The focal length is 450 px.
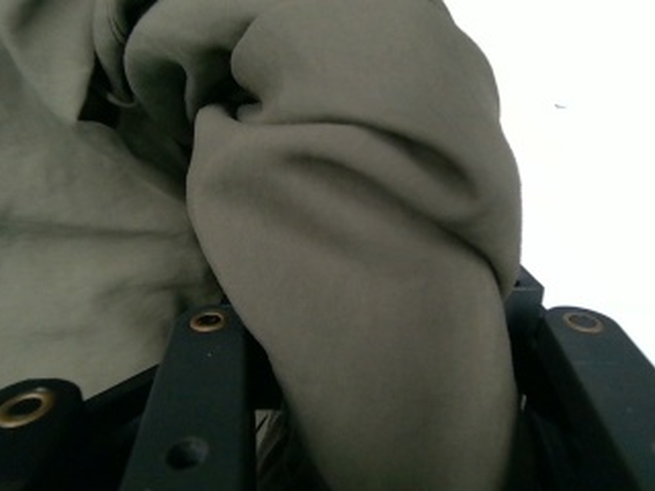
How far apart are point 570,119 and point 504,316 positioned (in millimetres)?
144

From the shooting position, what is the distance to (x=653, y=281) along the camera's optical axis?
17.0 centimetres

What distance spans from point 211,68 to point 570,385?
9.0cm

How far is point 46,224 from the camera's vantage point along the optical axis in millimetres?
168

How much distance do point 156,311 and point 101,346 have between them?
23mm

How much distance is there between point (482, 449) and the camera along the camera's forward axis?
2.71 inches

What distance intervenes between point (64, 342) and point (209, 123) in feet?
0.395

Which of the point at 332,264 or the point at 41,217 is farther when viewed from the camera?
the point at 41,217

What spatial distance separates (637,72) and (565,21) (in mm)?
38

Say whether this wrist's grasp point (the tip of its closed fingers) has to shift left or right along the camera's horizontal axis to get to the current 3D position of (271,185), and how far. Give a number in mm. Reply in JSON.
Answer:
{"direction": "left", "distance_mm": 22}

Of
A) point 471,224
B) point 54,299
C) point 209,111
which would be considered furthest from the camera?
point 54,299

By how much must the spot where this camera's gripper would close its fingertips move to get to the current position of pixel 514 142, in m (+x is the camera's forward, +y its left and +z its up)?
(0.073, -0.067, 0.052)

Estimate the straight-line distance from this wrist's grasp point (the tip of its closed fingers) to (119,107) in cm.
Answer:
11.8

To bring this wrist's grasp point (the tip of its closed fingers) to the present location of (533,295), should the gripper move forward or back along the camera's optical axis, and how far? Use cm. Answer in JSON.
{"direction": "back", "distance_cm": 3.2}

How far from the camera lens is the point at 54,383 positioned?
2.56 inches

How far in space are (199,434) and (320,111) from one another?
5.3cm

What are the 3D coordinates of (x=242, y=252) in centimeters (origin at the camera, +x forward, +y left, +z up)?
(8.0, 1.5, -0.1)

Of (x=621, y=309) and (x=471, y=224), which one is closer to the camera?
(x=471, y=224)

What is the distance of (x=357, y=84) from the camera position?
75 mm

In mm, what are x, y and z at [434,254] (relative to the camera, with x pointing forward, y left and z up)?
(74, -18, -2)

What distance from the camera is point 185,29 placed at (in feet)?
0.302

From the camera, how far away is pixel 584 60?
191mm

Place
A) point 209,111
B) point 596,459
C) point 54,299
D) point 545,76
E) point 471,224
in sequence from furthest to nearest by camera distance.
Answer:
point 545,76 > point 54,299 > point 209,111 > point 471,224 > point 596,459

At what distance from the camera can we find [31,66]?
0.158m

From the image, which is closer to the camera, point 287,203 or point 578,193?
point 287,203

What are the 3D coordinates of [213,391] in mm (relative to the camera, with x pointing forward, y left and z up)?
(62, 16, -20)

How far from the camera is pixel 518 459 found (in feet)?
0.240
